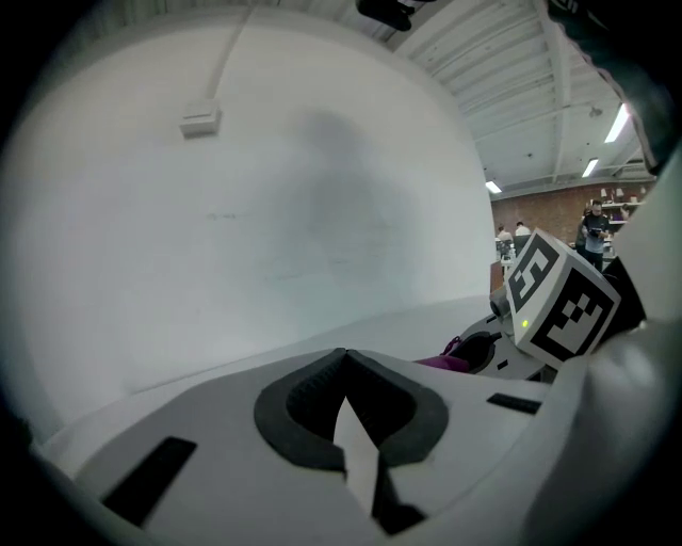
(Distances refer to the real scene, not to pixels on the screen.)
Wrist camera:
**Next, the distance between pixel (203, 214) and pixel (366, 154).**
484 mm or so.

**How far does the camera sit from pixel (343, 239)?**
Somewhere near 417 mm.

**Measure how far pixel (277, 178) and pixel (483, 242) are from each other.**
Approximately 1356 mm.

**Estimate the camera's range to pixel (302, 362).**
The camera is 83 mm from pixel (302, 362).

